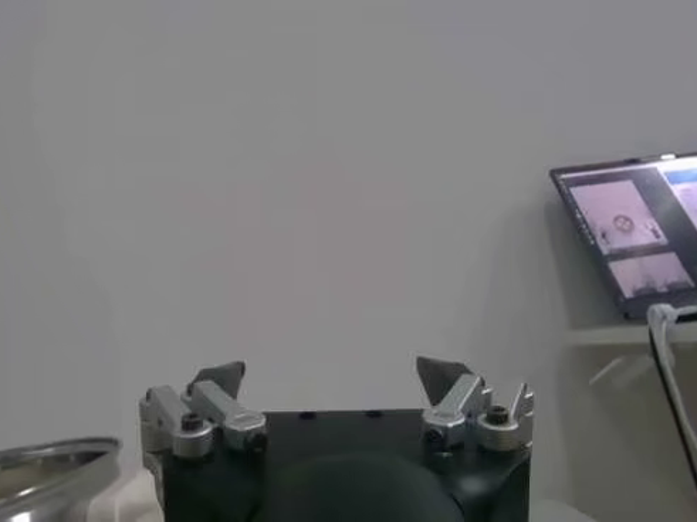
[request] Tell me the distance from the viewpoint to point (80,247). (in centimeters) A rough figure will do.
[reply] 58
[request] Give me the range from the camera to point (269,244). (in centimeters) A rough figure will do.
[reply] 62
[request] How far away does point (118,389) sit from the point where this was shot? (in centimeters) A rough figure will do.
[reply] 57
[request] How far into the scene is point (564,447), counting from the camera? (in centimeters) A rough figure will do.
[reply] 64
